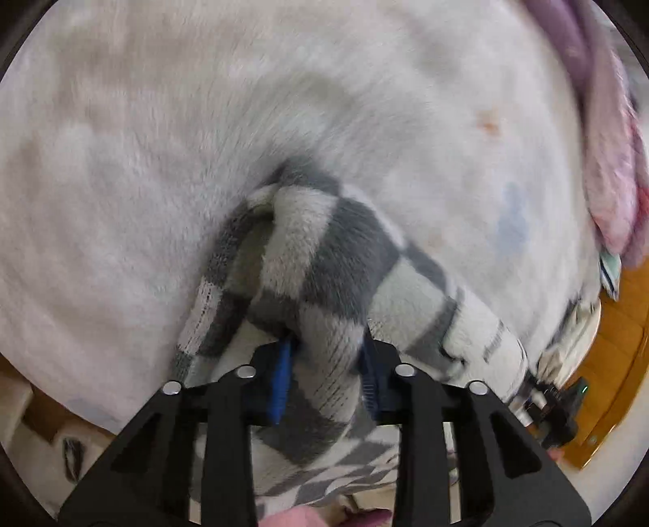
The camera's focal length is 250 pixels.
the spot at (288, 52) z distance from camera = 10.5 centimeters
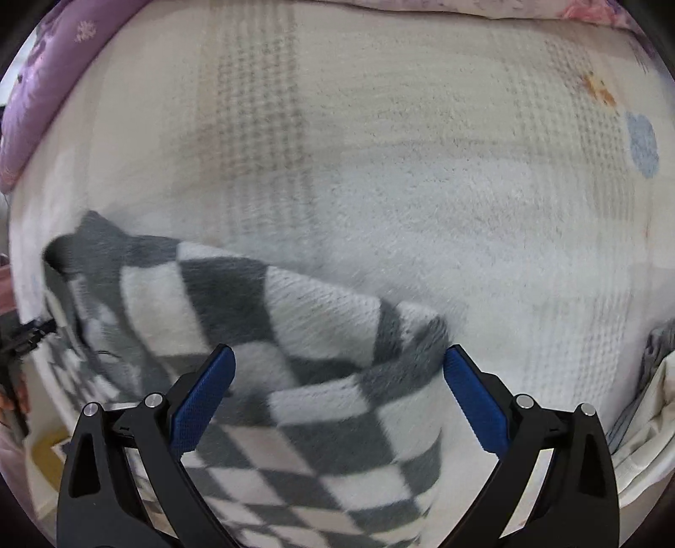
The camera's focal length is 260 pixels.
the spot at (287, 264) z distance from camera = 14.1 centimeters
